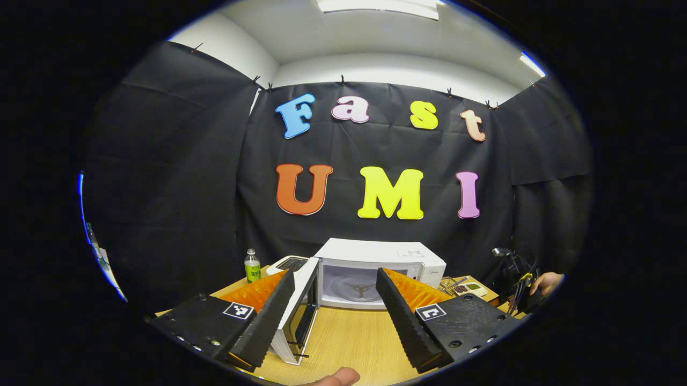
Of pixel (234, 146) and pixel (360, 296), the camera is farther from pixel (234, 146).
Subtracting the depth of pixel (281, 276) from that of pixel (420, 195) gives 66.6 cm.
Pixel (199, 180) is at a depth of 60.7 cm.
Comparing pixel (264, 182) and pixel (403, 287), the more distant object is pixel (264, 182).
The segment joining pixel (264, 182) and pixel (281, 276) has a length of 81.4 cm.
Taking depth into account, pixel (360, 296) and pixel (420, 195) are 58.8 cm apart.
